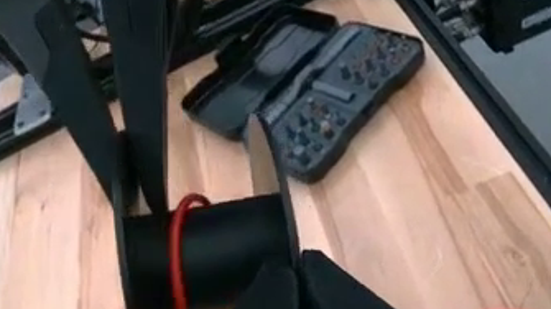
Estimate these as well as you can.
[request] At what distance from the camera does the spot at pixel (377, 53) appear? Write numbers in words.
[reply] forty-seven centimetres
[request] Which lies at a shorter distance from the camera: the spot at pixel (479, 240) or the spot at pixel (403, 13)?
[reply] the spot at pixel (479, 240)
[request] What's the depth to the spot at pixel (425, 204)? Write numbers in words.
[reply] thirty-eight centimetres
[request] From this vantage point, how far off is the spot at pixel (20, 32)? Write numbers in words.
[reply] twelve centimetres
[request] Distance of the spot at pixel (20, 32) relative to the spot at pixel (425, 204)? Write numbers in words.
[reply] thirty-two centimetres
[request] Compute the depth of the spot at pixel (211, 127) in camera coordinates. Write numbers in words.
[reply] fifty-one centimetres
[request] is the spot at pixel (119, 191) further away than 20 centimetres from cam
Yes or no?
[reply] no
